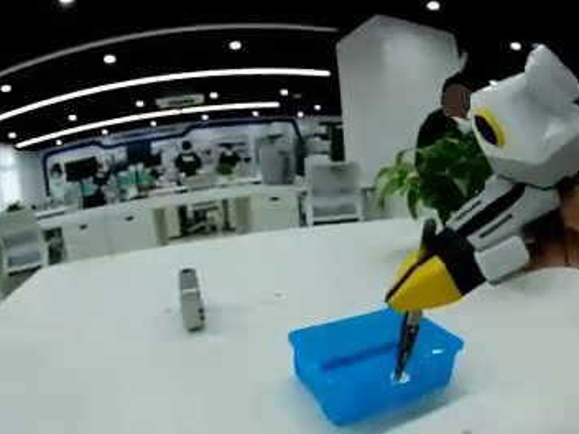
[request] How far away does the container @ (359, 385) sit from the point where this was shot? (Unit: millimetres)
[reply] 281 millimetres or so.
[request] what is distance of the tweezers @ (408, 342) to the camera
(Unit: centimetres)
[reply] Estimated at 23.0 centimetres.
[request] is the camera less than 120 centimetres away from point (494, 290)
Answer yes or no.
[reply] yes
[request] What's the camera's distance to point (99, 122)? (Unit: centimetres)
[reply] It's 492.8 centimetres away.
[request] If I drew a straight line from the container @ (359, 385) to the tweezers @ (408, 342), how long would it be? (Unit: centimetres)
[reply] Just about 8.3 centimetres.
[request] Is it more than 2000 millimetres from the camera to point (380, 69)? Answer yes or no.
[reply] yes
